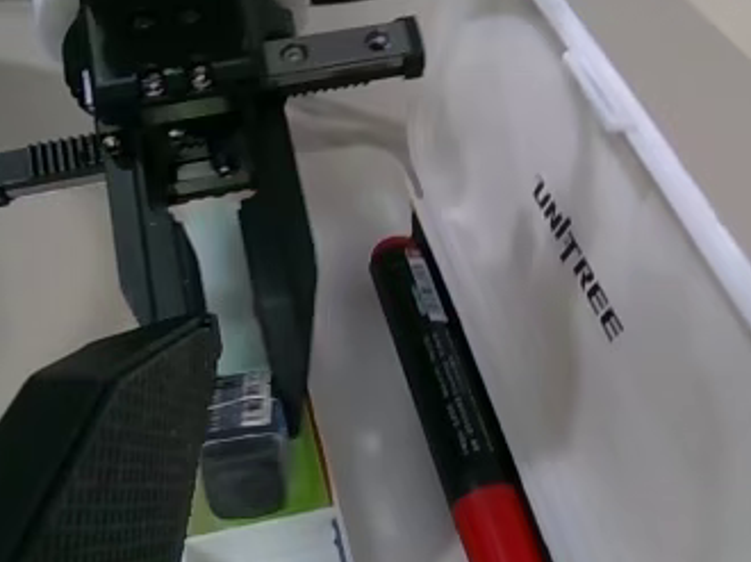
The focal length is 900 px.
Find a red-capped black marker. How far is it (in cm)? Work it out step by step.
Location: (454, 419)
Edge pixels: (428, 443), (494, 417)
Size in the image = sqrt((494 - 428)**2 + (443 - 417)**2) = 71 px
Real size ~ 1.8 cm
Distance from the camera = focal length * real size / size in the image = 900 * 1.8 / 71 = 22.8 cm
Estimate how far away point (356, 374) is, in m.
0.253
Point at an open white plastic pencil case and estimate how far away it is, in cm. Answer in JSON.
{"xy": [688, 394], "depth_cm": 17.5}
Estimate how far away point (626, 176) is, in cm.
19.0
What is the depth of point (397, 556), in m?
0.214
